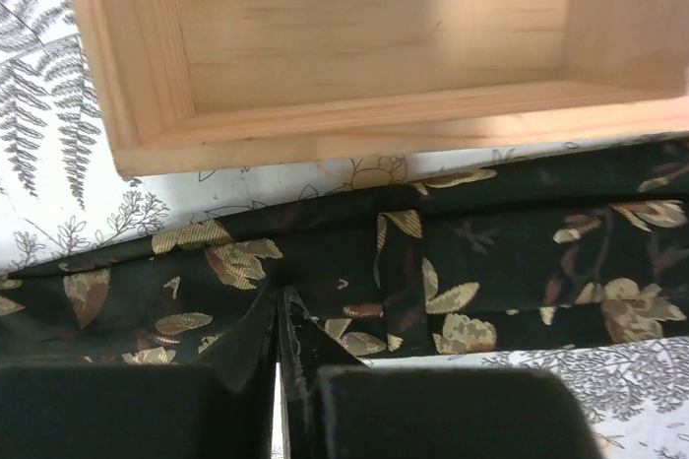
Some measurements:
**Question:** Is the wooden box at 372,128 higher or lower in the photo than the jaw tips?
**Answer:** higher

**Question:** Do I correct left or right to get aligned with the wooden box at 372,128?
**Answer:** right

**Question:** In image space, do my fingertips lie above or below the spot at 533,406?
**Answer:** above

